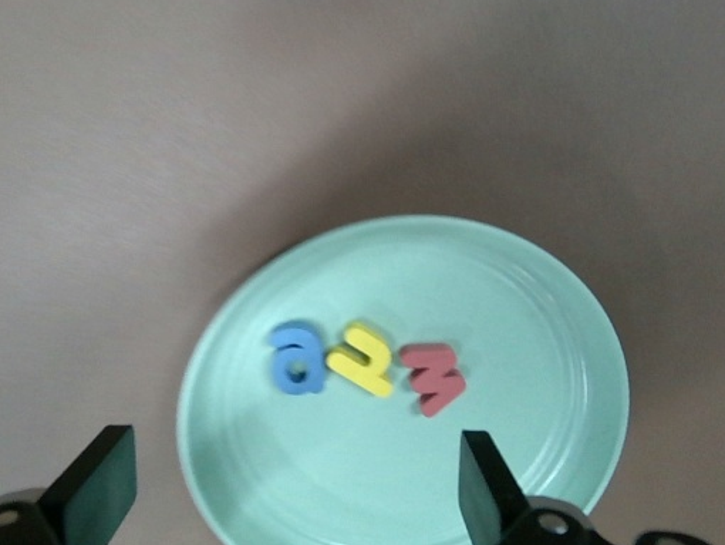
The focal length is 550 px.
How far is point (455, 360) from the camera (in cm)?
25.3
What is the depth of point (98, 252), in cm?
24.1
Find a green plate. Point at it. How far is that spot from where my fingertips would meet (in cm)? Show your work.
Where the fingertips would meet: pixel (299, 457), depth ≈ 16.4 cm
Green plate: pixel (327, 485), depth ≈ 27.5 cm
Forward = object depth − fingertip depth = 27.5 − 16.4 = 11.1 cm
Right of the fingertips ≈ 0.7 cm
Down from the fingertips ≈ 5.6 cm
Straight-line distance = √(forward² + right² + down²) = √(11.1² + 0.7² + 5.6²) = 12.5 cm
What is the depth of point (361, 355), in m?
0.253
